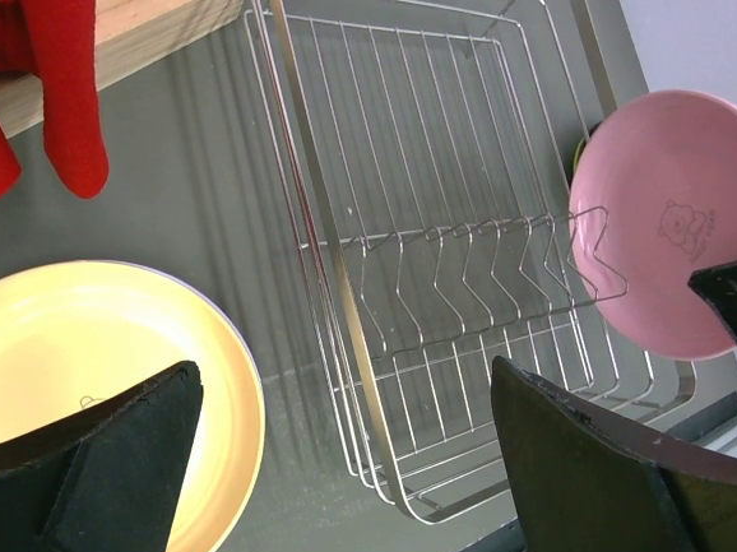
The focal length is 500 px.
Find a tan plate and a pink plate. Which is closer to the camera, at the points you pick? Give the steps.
Tan plate: pixel (49, 341), depth ≈ 29.8 cm
Pink plate: pixel (658, 175), depth ≈ 39.7 cm
Comparison: 29.8 < 39.7
Closer: tan plate
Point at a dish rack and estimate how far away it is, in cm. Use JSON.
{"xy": [412, 120], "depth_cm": 47.3}
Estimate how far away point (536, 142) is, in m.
0.55
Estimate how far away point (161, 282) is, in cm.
31.8
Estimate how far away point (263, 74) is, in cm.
41.0
